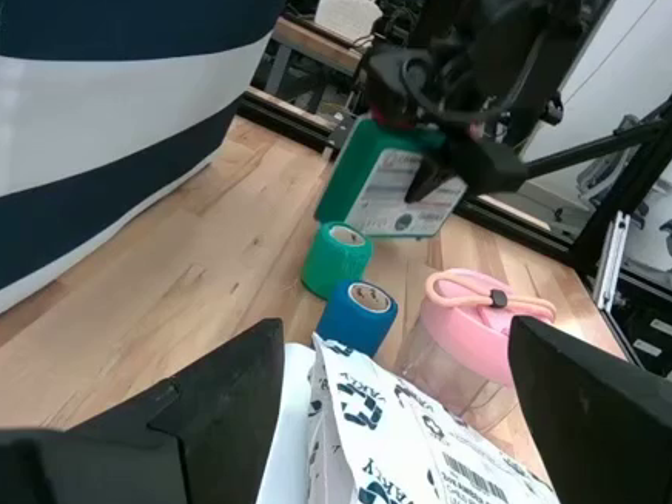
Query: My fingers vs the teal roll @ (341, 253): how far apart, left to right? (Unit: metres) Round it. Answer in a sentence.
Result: To line the gripper up with the teal roll @ (341, 253), it needs to move 0.02 m left.
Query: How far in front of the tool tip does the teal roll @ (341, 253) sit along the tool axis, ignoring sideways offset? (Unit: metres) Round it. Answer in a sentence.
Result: The fingertips would draw even with the teal roll @ (341, 253) after a forward move of 0.28 m.
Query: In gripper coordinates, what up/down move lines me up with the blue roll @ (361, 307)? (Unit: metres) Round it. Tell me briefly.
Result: Move the gripper 0.09 m down.
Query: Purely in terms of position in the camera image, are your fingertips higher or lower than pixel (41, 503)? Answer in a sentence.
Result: In the camera image, the fingertips appear higher than pixel (41, 503).
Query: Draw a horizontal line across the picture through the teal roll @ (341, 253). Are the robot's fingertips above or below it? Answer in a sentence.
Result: In the picture, the robot's fingertips are below the teal roll @ (341, 253).
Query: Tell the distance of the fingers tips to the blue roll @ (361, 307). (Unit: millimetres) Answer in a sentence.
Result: The gap between the jaw tips and the blue roll @ (361, 307) is about 223 mm.
